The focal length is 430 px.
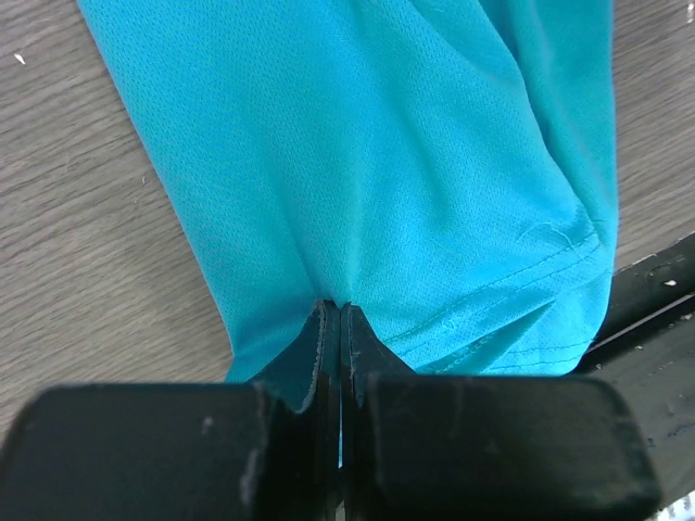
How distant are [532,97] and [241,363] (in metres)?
0.15

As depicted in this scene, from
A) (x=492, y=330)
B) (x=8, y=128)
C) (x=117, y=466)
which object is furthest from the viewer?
(x=492, y=330)

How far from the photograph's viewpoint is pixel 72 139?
0.14 metres

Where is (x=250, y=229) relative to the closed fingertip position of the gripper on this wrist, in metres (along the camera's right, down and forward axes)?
(-0.031, -0.030, -0.002)

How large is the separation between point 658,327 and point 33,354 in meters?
0.28

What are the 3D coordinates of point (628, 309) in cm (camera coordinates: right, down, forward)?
(14.9, 2.5, 22.5)

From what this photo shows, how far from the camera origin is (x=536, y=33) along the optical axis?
15.1cm

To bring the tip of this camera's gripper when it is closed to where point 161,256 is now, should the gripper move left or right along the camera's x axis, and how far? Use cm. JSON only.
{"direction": "left", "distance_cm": 6.5}

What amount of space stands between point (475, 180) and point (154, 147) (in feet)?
0.36

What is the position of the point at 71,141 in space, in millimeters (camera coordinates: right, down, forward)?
(-92, -40, 140)

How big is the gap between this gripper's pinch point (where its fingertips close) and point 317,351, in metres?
0.05

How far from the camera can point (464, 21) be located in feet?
0.47

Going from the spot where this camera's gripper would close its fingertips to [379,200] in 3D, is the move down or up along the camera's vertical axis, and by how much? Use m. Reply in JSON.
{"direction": "up", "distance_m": 0.040}

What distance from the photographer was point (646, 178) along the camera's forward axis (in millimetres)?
190

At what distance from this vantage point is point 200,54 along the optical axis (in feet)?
0.45

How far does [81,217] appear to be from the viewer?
147 mm

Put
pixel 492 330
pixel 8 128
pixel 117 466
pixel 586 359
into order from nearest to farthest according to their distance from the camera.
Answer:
pixel 117 466 < pixel 8 128 < pixel 492 330 < pixel 586 359

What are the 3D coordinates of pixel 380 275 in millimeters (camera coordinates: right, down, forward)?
(12, 4, 155)

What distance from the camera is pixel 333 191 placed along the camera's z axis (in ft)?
0.48

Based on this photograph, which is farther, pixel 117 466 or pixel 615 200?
pixel 615 200

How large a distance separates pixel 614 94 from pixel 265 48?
143mm

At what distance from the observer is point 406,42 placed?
0.14 meters

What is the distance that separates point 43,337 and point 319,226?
0.356ft

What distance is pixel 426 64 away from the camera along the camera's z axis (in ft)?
0.46

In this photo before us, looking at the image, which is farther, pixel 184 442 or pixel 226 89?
pixel 226 89

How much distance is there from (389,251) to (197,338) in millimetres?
82

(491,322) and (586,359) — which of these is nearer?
(491,322)
